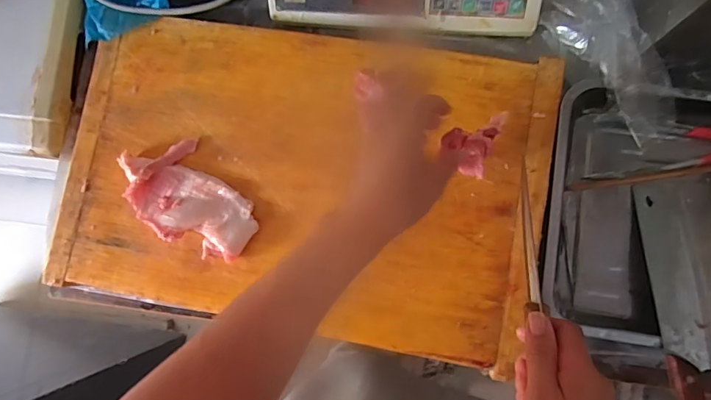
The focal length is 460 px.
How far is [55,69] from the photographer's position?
632 mm

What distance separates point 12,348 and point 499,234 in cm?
172.0

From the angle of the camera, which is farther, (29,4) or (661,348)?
(29,4)

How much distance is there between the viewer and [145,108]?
0.597 metres

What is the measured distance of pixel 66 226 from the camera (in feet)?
1.942

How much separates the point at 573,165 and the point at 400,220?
29.0cm

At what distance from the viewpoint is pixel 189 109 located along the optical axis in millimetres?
592

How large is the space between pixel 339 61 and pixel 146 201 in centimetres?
29.0

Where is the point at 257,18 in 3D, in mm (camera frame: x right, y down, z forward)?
(-132, -245, 623)

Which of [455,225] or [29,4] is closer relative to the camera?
[455,225]

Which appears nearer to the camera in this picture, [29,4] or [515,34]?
[515,34]

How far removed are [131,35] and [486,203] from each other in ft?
1.642

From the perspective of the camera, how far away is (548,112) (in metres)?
0.521

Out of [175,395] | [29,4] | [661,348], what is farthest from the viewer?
[29,4]

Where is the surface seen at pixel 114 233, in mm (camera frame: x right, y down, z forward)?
(-297, 41, 581)

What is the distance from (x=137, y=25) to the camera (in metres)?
0.609

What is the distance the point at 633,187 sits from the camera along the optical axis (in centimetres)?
54.4

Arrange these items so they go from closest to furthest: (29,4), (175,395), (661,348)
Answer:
(175,395) → (661,348) → (29,4)

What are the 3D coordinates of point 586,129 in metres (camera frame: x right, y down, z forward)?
(0.277, -0.085, 0.545)

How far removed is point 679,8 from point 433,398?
63.9 cm

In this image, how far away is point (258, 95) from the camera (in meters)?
0.575

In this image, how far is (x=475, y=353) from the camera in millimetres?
508

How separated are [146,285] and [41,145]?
0.252 m
